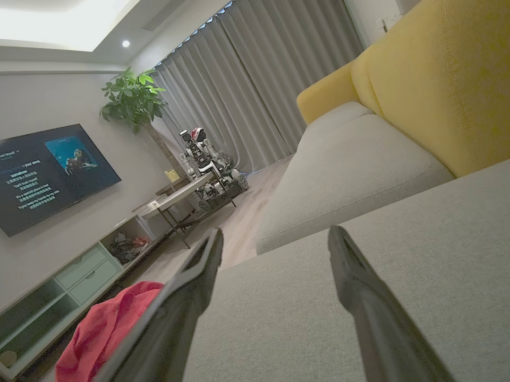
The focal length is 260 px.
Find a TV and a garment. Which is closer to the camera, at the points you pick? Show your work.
TV: pixel (27, 175), depth ≈ 215.0 cm
Garment: pixel (106, 329), depth ≈ 43.1 cm
Compare the depths: 43.1 < 215.0
Answer: garment
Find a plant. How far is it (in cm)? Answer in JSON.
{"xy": [135, 98], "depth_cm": 323.4}
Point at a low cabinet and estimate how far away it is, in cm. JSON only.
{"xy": [69, 287], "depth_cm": 191.6}
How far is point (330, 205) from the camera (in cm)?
70.2
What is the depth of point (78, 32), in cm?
269.5
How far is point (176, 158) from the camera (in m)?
3.727
